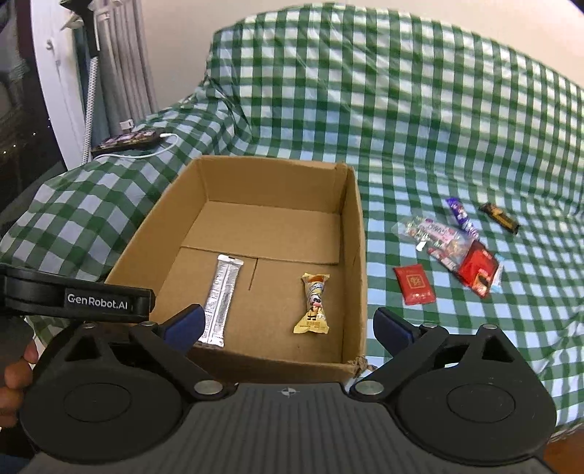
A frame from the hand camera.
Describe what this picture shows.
An open cardboard box with two packaged items inside sits on a green and white checked cloth, with several small packets scattered to its right and black gripper parts in the foreground.
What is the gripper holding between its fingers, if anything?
The gripper isn't holding anything between its fingers.
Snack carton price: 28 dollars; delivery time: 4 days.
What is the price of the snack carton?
The snack carton costs 28 dollars.
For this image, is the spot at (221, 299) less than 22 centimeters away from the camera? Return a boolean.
false
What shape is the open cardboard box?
The open cardboard box is rectangular.
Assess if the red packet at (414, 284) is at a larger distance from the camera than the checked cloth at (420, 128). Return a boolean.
false
